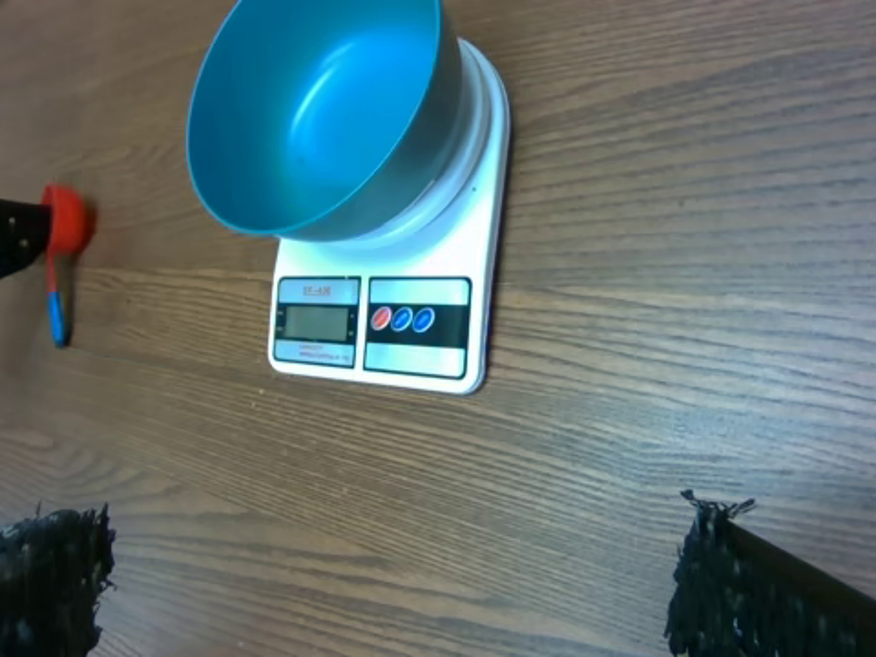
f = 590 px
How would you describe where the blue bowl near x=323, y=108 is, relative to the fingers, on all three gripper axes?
0.049 m left, 0.041 m up and 0.325 m forward to reach the blue bowl near x=323, y=108.
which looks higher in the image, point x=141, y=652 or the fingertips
In the image, the fingertips appear higher than point x=141, y=652.
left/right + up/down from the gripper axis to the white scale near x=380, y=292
To center the white scale near x=380, y=292 on the tool axis, the gripper moves 0.012 m left and 0.056 m down.
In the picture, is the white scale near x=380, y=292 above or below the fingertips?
The white scale near x=380, y=292 appears above the fingertips in the picture.
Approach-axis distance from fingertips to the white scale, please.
0.253 m ahead.
